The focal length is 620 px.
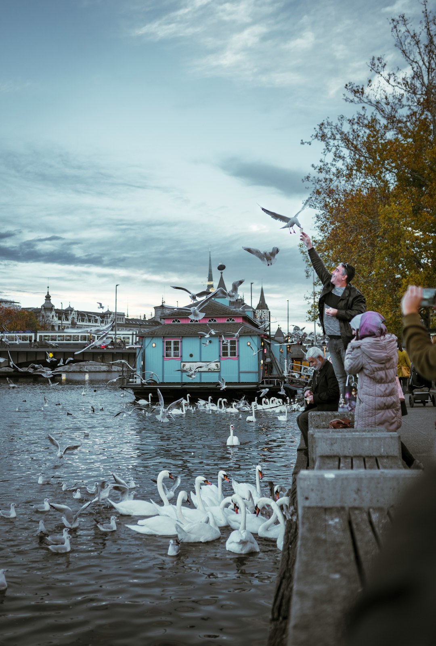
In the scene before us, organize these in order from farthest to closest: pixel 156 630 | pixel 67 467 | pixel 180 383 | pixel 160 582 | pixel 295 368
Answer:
pixel 295 368 → pixel 180 383 → pixel 67 467 → pixel 160 582 → pixel 156 630

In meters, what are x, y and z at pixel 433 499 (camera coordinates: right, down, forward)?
(0.47, 0.39, 1.35)

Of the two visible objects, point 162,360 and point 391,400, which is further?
point 162,360

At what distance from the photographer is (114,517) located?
9062 millimetres

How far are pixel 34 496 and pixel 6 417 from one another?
62.8 feet

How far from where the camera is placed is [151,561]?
7547 millimetres

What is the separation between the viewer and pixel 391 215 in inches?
874

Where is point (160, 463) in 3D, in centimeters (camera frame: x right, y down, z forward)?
(-147, 355, 1559)

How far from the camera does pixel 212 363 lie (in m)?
40.1

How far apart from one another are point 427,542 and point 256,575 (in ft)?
20.1

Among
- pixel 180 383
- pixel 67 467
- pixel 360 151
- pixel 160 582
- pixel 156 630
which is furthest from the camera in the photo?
pixel 180 383

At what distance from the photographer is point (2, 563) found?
7457mm

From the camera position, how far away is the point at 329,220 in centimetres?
2942

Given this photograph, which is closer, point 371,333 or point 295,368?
point 371,333

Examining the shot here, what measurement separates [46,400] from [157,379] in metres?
7.37

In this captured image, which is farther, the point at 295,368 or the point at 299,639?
the point at 295,368

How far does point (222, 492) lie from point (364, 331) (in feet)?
17.9

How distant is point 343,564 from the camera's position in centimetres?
221

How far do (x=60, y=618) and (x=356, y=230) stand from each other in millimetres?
22665

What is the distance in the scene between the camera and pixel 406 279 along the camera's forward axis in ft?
70.1

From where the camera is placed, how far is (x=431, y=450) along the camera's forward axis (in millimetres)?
9031

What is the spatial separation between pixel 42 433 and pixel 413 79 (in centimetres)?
1898

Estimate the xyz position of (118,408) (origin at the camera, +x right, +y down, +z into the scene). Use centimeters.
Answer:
(-574, 491, 3531)
